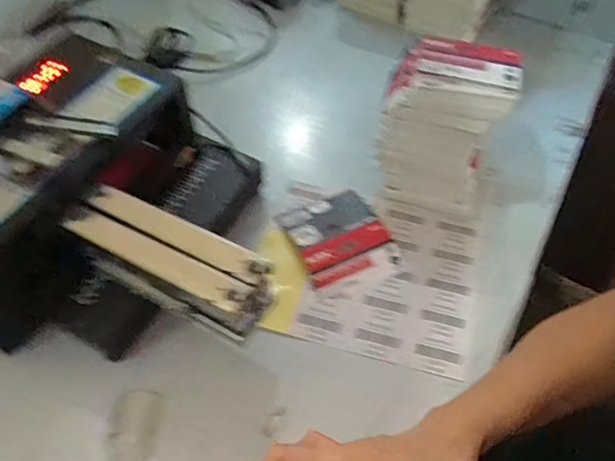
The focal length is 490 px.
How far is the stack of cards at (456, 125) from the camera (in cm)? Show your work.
Edge pixels: (471, 43), (416, 205)
Actual span ≈ 19.1 cm
Span in the image = √((471 − 416)² + (205 − 43)²) = 171 px
Distance from the camera = focal length × actual span / span in the image = 490 × 19.1 / 171 = 54.7 cm
